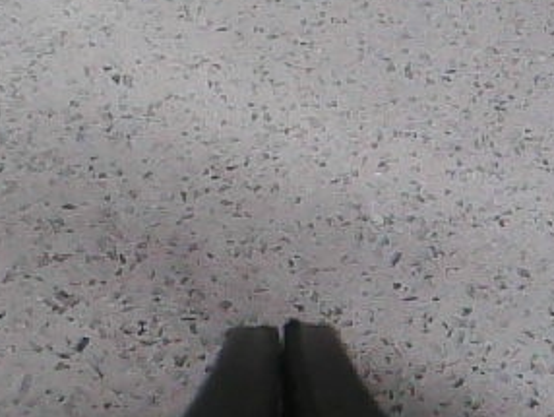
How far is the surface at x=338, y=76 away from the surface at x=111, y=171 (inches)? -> 2.8 in
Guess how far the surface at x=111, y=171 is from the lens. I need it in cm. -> 25.8 cm
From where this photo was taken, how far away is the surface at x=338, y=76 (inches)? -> 11.0 in
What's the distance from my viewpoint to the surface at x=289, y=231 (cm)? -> 25.1 cm
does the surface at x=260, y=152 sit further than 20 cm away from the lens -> yep
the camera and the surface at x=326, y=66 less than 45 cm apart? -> yep
